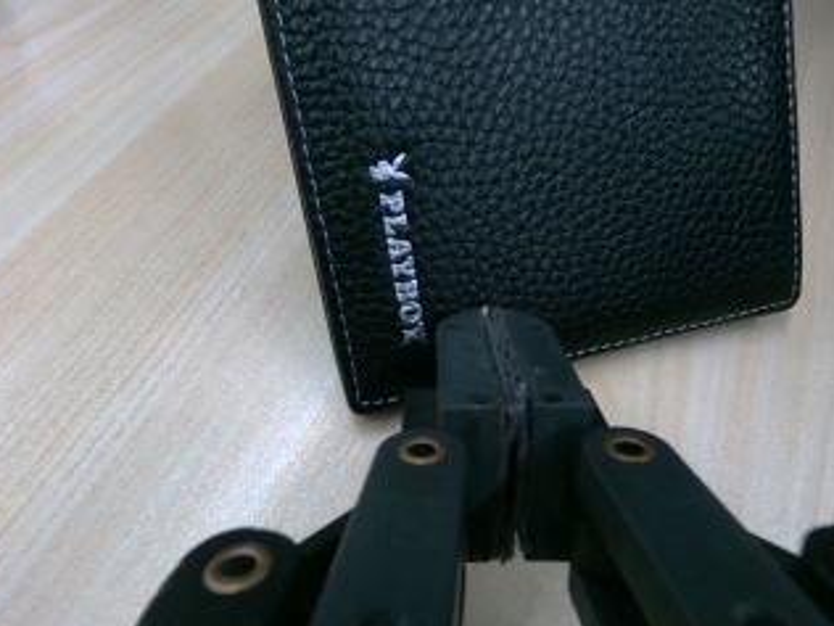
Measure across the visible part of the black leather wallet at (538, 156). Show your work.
True size ≈ 10.4 cm
Edge pixels: (303, 208), (793, 100)
Size in pixels = √((793 − 303)² + (208 − 100)²) = 502 px
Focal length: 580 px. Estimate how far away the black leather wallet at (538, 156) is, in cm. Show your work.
Depth = focal length × true size ÷ size in pixels = 580 × 10.4 ÷ 502 = 12.0 cm
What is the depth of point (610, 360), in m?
0.127
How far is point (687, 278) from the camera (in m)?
0.123
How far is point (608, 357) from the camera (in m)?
0.127
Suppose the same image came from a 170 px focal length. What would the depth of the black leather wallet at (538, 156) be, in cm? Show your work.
Depth = focal length × true size ÷ size in pixels = 170 × 10.4 ÷ 502 = 3.5 cm
